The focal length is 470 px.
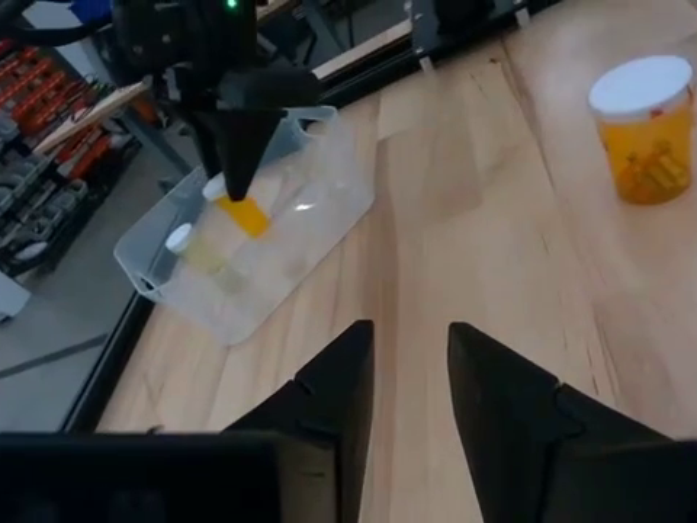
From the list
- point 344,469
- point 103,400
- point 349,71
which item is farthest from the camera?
point 349,71

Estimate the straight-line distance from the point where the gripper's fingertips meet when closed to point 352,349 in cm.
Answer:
2.6

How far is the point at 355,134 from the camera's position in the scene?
513 mm

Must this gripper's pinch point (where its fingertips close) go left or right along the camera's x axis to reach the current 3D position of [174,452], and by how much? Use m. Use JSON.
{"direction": "left", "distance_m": 0.030}

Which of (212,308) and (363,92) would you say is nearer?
(212,308)

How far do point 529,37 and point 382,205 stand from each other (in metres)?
0.239

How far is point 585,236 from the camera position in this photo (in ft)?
0.871

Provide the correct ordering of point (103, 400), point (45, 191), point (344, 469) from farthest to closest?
point (45, 191) → point (103, 400) → point (344, 469)

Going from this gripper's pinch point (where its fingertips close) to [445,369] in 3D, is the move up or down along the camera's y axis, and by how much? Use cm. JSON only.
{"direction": "down", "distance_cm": 4.0}

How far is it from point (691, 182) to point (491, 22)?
31.6 cm

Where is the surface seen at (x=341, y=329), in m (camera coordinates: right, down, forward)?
(-0.004, 0.046, 0.323)

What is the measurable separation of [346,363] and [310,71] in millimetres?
252

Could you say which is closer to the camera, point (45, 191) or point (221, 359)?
point (221, 359)

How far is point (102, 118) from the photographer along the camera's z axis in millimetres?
2371

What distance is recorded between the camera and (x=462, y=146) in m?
0.391

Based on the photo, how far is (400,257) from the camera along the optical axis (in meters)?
0.340

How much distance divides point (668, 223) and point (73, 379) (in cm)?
268.5

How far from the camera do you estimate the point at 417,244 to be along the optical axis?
33.8cm

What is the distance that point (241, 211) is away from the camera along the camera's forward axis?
0.380m

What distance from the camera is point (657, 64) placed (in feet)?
0.736

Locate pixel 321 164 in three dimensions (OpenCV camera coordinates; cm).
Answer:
(-2.0, -7.5, 36.7)

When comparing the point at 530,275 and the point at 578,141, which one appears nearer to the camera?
the point at 530,275

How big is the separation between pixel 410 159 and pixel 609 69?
173mm

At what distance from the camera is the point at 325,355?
86mm

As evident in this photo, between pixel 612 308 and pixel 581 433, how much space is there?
0.656 ft

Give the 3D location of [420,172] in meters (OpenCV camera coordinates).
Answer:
(0.061, -0.076, 0.397)

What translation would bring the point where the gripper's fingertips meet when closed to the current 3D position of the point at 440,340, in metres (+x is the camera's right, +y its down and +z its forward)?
(0.038, 0.026, 0.164)
